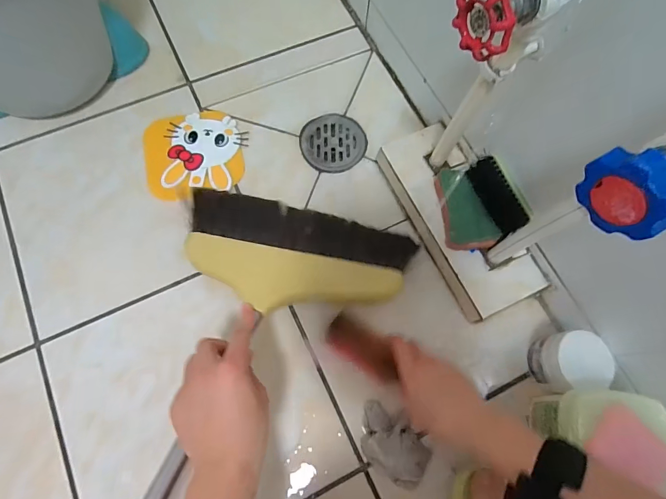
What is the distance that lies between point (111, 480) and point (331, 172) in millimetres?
476

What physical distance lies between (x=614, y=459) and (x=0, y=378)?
665mm

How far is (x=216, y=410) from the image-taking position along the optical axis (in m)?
0.31

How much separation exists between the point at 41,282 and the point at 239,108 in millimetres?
383

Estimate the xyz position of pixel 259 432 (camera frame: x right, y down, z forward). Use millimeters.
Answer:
(-61, 151, 312)

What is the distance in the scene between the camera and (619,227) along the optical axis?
0.23m

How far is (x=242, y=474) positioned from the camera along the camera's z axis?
0.29 m

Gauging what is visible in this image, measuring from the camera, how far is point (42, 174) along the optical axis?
1.805 ft

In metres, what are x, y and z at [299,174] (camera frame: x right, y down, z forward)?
(-0.051, -0.113, 0.572)

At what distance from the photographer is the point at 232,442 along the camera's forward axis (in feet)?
0.98

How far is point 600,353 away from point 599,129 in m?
0.26

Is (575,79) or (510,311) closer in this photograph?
(575,79)

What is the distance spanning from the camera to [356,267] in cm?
46.5

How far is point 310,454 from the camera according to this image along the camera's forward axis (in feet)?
1.53

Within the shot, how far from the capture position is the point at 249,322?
38.1cm

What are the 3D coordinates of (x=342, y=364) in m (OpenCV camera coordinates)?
(0.011, 0.146, 0.479)

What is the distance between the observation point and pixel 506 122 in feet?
1.41

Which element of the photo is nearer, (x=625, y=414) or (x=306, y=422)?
(x=625, y=414)

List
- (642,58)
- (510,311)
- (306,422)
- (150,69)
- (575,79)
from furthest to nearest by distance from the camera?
(150,69) → (510,311) → (306,422) → (575,79) → (642,58)

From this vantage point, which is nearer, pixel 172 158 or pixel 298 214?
pixel 298 214

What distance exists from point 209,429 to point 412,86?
537mm

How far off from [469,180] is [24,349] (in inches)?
23.74

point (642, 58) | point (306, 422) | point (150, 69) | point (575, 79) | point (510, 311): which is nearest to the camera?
point (642, 58)
